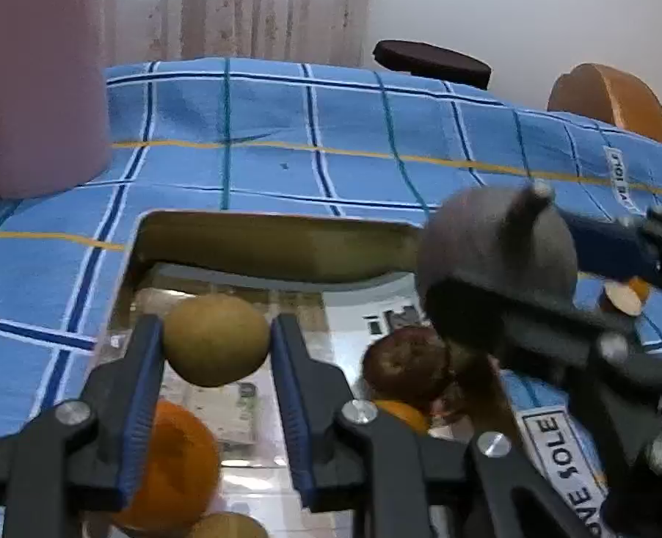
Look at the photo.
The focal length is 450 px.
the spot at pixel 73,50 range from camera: 249 mm
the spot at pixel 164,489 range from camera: 117 mm
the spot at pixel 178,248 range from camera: 225 mm
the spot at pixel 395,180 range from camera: 380 mm
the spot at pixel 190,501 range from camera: 121 mm
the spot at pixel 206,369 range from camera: 108 mm
